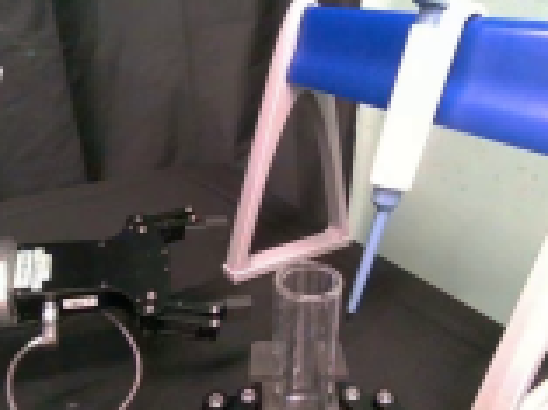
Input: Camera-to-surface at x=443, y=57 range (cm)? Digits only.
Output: 28.0
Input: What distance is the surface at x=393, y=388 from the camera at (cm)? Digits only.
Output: 38.0
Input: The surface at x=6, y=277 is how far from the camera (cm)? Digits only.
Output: 27.0
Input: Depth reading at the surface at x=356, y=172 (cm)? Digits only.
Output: 96.6
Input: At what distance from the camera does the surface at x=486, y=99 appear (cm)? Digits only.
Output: 28.0
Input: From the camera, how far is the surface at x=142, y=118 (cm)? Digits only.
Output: 72.6
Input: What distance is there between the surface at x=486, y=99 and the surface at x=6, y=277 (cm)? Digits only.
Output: 30.6
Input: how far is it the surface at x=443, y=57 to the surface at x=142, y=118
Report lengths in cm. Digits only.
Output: 54.5
